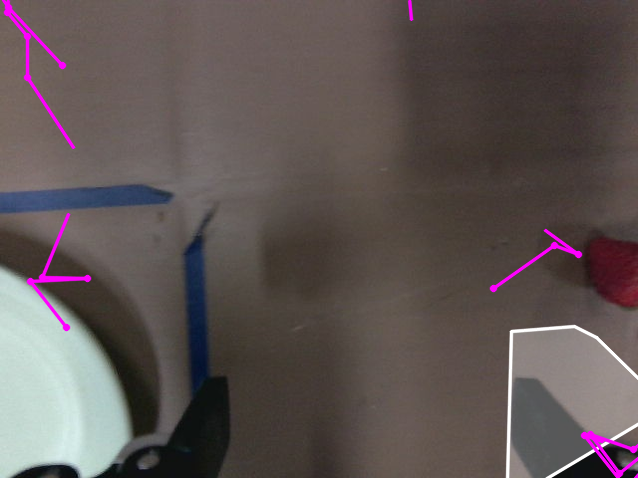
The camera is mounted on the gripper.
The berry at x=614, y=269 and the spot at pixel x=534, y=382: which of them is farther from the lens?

berry at x=614, y=269

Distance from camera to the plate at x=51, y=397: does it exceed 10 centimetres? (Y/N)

Y

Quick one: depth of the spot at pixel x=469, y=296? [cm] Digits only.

22.8

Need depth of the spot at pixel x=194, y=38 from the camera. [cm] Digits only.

19.4

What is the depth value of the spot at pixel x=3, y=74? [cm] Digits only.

18.6

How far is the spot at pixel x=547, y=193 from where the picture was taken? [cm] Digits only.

22.3

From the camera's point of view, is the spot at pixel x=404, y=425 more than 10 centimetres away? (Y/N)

Y

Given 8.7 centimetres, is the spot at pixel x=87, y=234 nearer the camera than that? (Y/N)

N

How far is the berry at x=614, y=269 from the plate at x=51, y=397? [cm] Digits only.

27.5

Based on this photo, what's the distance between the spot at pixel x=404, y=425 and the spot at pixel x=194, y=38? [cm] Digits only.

20.7

